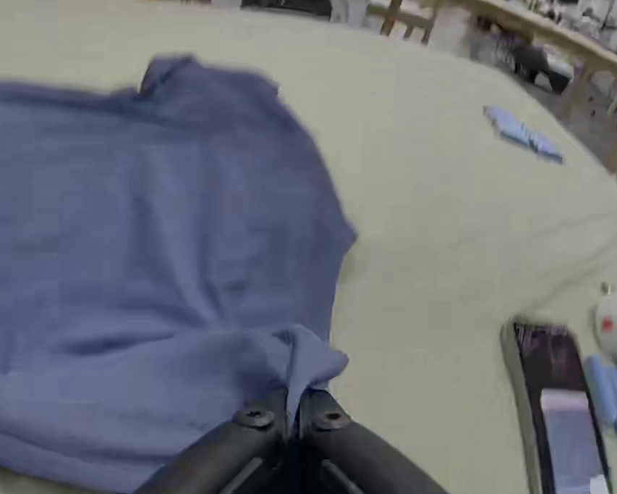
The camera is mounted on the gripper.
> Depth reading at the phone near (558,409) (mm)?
259 millimetres
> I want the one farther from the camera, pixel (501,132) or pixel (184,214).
Pixel (501,132)
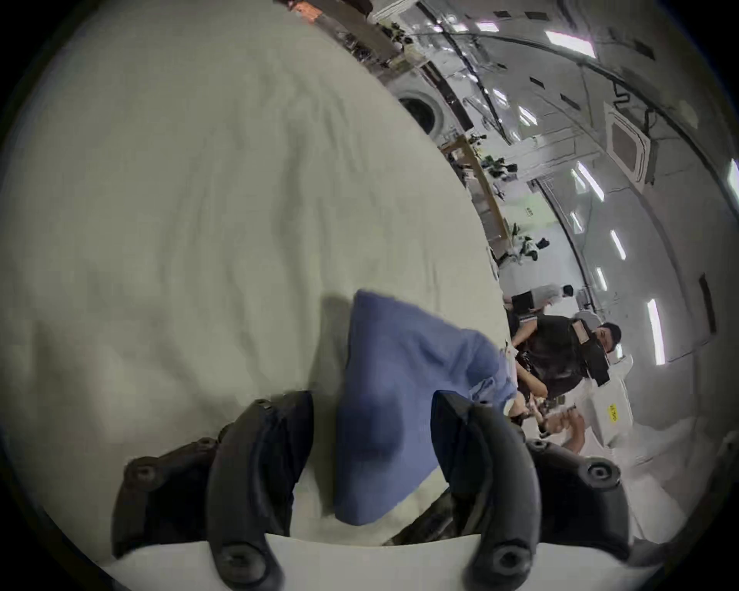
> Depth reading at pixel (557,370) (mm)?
982 millimetres
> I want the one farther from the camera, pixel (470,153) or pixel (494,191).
Pixel (494,191)
